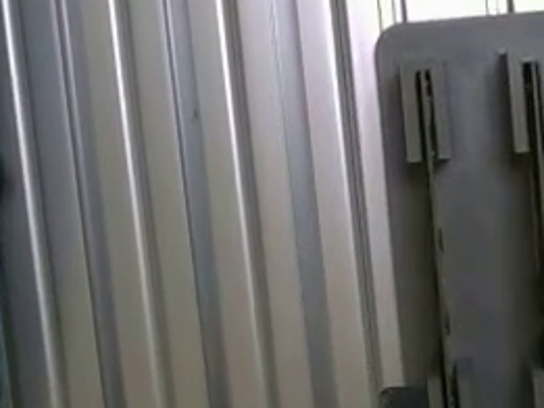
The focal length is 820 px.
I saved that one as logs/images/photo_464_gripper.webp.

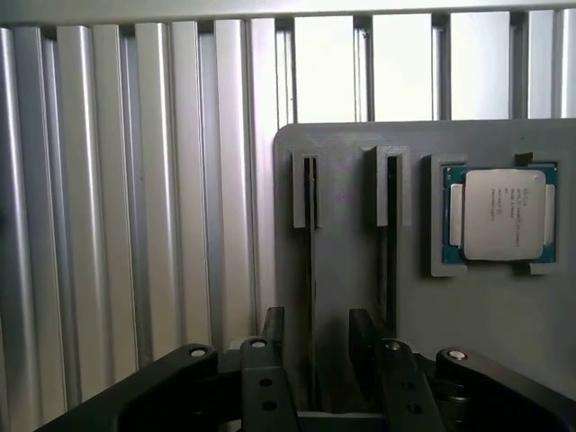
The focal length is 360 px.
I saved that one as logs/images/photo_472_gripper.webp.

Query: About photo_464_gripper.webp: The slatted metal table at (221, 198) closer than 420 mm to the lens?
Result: Yes
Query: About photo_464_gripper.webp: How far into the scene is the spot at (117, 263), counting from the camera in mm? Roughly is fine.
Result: 327
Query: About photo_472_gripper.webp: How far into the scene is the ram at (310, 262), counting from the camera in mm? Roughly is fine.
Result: 167
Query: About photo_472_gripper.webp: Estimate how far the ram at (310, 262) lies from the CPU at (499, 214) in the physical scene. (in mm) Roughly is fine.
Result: 90
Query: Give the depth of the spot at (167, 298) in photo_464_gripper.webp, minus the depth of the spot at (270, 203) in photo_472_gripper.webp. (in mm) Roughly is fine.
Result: 140
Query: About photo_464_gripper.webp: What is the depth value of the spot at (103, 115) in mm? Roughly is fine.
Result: 325
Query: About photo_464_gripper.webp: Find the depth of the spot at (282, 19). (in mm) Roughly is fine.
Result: 311
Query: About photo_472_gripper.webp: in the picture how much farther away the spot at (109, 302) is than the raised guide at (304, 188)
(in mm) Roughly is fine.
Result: 25
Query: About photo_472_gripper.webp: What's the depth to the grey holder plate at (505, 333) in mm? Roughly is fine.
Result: 180
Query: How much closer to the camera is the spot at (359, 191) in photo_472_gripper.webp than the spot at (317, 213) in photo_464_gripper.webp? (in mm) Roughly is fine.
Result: 135
